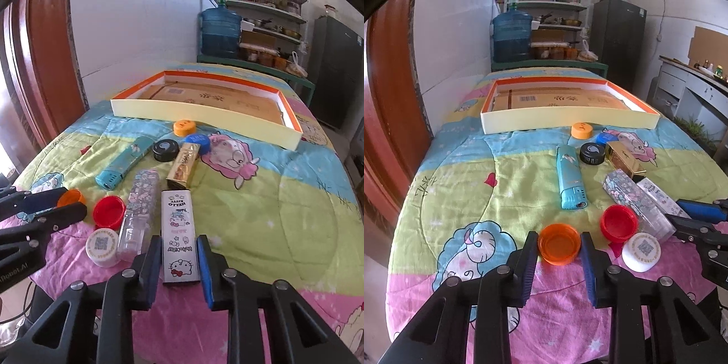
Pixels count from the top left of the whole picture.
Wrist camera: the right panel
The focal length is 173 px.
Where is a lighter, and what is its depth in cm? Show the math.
Position in the image: (570, 176)
Opposite edges: (558, 179), (581, 175)
Size in the image = √((581 − 558)² + (179 − 175)²) = 23 px
Actual size ≈ 2.3 cm
Depth = focal length × actual size ÷ size in the image = 173 × 2.3 ÷ 23 = 17.3 cm
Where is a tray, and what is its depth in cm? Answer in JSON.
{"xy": [569, 123], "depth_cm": 24.1}
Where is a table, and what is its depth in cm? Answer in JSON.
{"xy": [457, 179], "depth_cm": 16.0}
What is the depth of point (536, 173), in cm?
17.4
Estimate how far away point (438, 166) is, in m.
0.17
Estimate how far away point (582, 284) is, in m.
0.11
